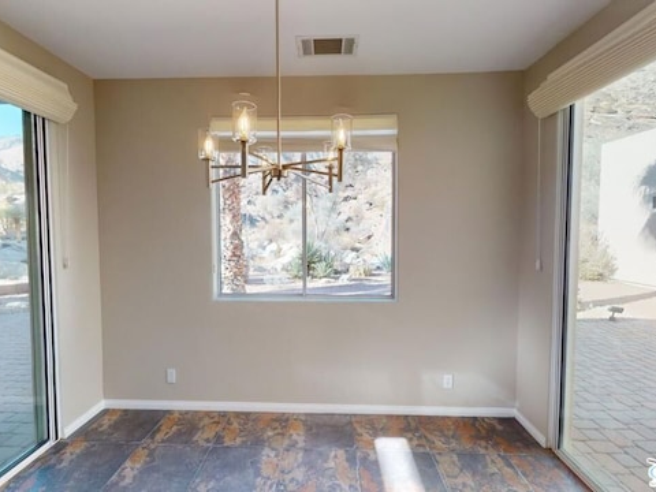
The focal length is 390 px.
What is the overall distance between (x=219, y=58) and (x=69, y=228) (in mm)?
1671

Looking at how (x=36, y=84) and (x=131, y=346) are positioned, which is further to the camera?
(x=131, y=346)

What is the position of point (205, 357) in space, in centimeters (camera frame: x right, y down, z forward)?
(-103, 93, 322)

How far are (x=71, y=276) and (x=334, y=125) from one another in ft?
7.83

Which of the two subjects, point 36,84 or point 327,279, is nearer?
point 36,84

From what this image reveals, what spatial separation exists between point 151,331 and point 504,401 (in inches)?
117

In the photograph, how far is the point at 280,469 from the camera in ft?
8.10

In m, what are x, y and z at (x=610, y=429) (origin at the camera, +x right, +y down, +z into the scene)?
(1.66, 1.09, 2.36)

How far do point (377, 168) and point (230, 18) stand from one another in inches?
61.0

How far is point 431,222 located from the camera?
3.15m

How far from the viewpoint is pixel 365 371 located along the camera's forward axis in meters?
3.21

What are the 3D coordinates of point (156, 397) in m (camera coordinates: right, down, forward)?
(-1.45, 1.28, 3.24)

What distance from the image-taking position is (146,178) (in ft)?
10.3

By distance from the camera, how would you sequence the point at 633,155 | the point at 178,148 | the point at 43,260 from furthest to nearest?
the point at 178,148, the point at 43,260, the point at 633,155

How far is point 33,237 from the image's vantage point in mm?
2553

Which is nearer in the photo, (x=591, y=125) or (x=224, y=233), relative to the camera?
(x=591, y=125)

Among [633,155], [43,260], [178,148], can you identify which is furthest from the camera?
[178,148]

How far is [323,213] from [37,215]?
205 centimetres

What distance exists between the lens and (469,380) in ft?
10.5

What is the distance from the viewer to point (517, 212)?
10.3 ft

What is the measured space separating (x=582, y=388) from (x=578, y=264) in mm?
796

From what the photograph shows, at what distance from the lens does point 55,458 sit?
100 inches

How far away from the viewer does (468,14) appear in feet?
7.38
